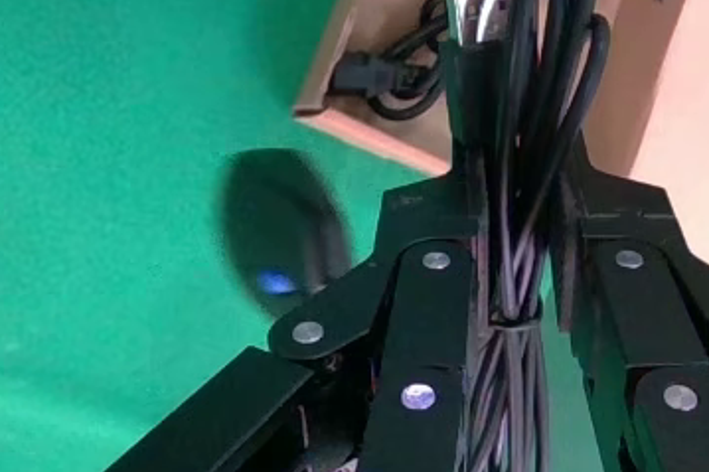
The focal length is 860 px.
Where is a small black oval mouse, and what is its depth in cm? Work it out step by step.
Position in the image: (285, 226)
Endpoints: (228, 250), (332, 197)
Span in pixels = sqrt((332 - 228)^2 + (250 - 197)^2) = 117 px
Real span: about 6.0 cm
Distance = focal length * real span / span in pixels = 860 * 6.0 / 117 = 44.1 cm
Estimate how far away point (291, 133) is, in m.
0.45
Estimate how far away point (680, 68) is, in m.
0.55
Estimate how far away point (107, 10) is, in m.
0.41
